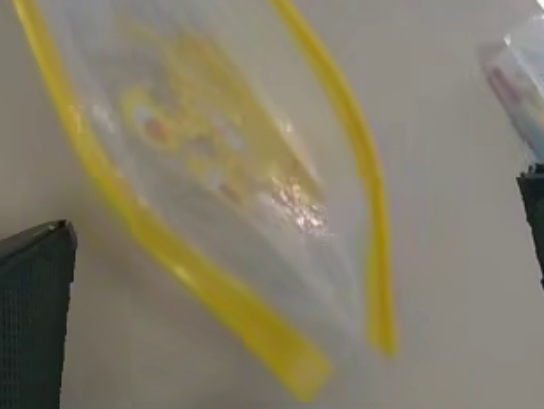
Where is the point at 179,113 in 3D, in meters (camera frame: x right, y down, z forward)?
(-0.027, -0.026, 0.199)

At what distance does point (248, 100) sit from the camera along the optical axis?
22.3 centimetres

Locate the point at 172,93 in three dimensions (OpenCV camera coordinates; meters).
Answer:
(-0.029, -0.032, 0.201)

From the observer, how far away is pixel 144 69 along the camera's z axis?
197 millimetres

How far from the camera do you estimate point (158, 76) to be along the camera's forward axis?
7.88 inches

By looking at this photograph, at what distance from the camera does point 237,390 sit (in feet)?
0.529

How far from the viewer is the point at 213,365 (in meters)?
0.159

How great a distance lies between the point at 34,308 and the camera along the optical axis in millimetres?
88

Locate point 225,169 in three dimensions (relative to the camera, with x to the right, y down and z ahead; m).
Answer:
(-0.013, -0.010, 0.201)

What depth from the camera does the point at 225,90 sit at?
218mm

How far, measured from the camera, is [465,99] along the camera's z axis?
0.348 m

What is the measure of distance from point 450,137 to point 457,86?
0.045 m

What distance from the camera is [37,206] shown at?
148 millimetres
